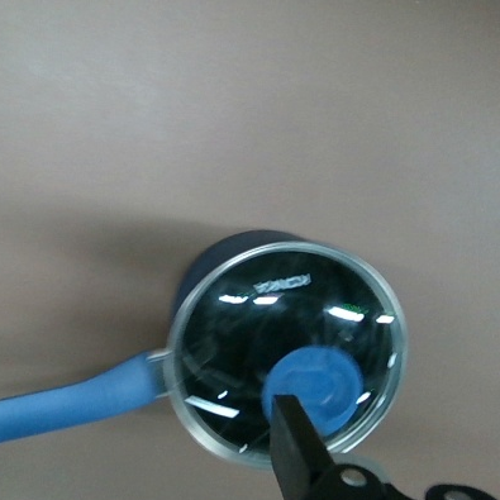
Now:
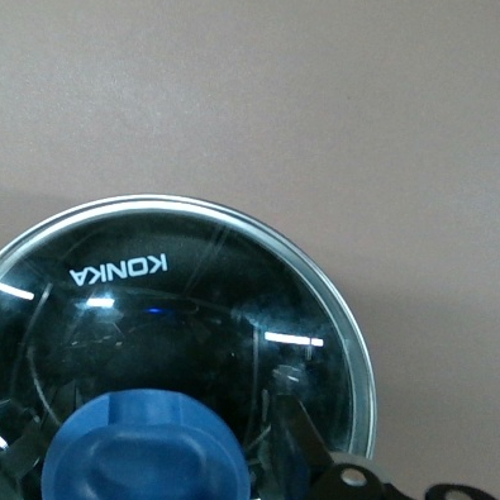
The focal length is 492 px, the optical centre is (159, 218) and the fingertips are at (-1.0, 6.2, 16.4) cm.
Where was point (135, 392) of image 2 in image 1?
[308, 349]
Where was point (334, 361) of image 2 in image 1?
[386, 331]
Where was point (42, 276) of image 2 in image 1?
[234, 283]
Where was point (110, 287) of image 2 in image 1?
[276, 293]
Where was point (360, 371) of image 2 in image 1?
[398, 337]
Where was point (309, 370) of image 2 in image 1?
[375, 335]
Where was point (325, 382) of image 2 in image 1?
[379, 337]
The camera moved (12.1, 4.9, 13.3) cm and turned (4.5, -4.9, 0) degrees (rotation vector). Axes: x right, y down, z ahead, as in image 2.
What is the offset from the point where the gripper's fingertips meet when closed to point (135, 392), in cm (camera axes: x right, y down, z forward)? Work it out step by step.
Same point in image 1: (308, 349)
Lens distortion: small
Corrected for the turn = (308, 349) rotated by (-4.5, 4.9, 0) degrees = (360, 396)
Shift in x = 360 − 135 = 225 px
Pixels from centre = 360 − 159 = 201 px
Depth = (focal length × move right − pixels from centre × move ahead) / shift = (492 × 12.1 − 201 × 13.3) / 225 = (5953.2 − 2673.3) / 225 = 3279.9 / 225 = 14.6 cm
Right of the camera = (x − centre x) × depth / focal length = (135 − 159) × 14.6 / 492 = -0.7 cm
Down from the camera = (y − centre y) × depth / focal length = (392 − 218) × 14.6 / 492 = 5.2 cm
Offset = (right, down, depth) − fingertips = (-0.7, 5.2, 14.6) − (-1.0, 6.2, 16.4) = (0.3, -1.0, -1.8) cm
Between the fingers? maybe
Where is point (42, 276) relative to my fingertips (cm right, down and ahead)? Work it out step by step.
Same point in image 1: (234, 283)
Lens distortion: small
Corrected for the turn = (234, 283) rotated by (-4.5, 4.9, 0) degrees = (279, 324)
Shift in x = 279 − 42 = 237 px
Pixels from centre = 279 − 159 = 120 px
Depth = (focal length × move right − pixels from centre × move ahead) / shift = (492 × 12.1 − 120 × 13.3) / 237 = (5953.2 − 1596) / 237 = 4357.2 / 237 = 18.4 cm
Right of the camera = (x − centre x) × depth / focal length = (42 − 159) × 18.4 / 492 = -4.4 cm
Down from the camera = (y − centre y) × depth / focal length = (276 − 218) × 18.4 / 492 = 2.2 cm
Offset = (right, down, depth) − fingertips = (-4.4, 2.2, 18.4) − (-1.0, 6.2, 16.4) = (-3.4, -4.0, 2.0) cm
Between the fingers? no
